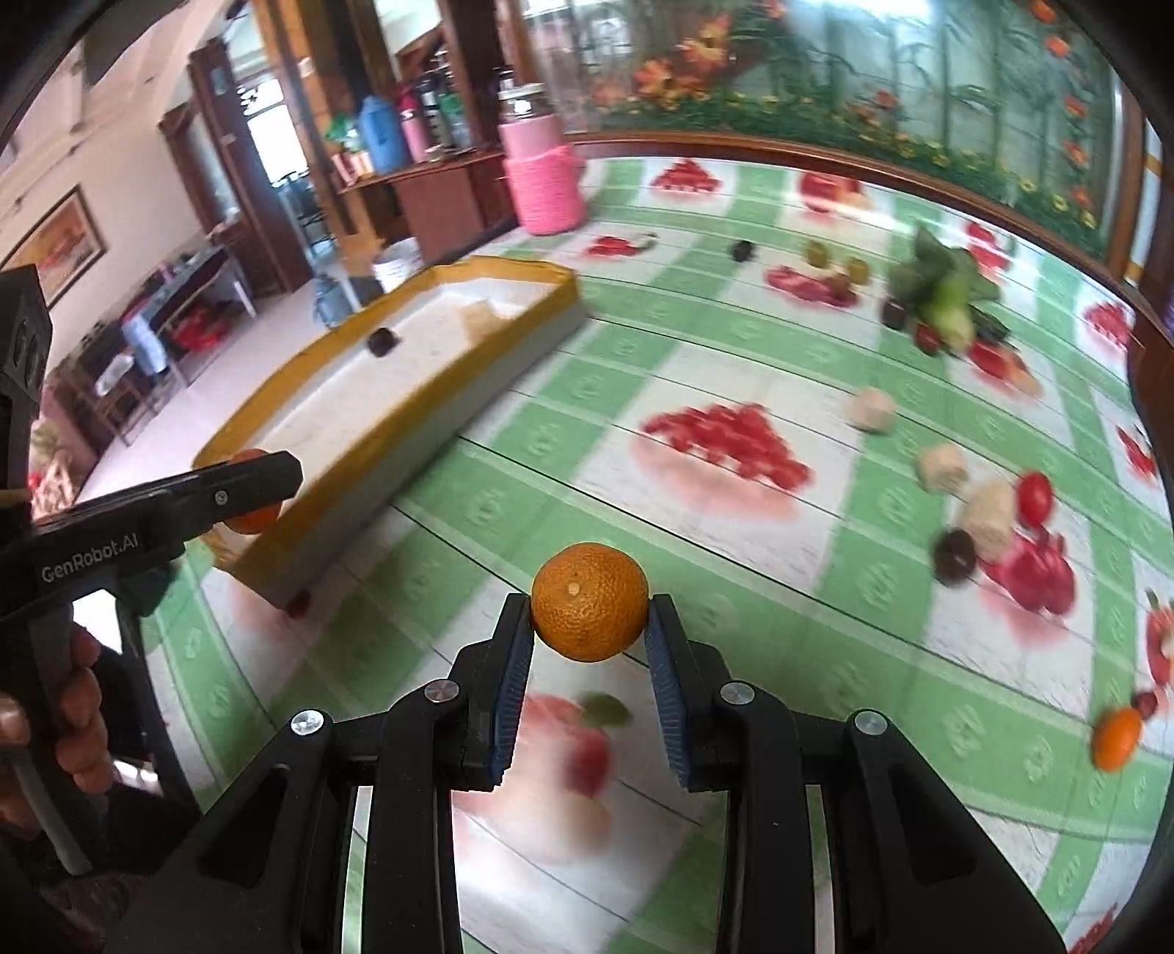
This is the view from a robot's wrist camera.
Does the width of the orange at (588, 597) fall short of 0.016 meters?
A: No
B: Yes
A: No
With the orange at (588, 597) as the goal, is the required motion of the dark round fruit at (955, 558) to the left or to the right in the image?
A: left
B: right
A: left
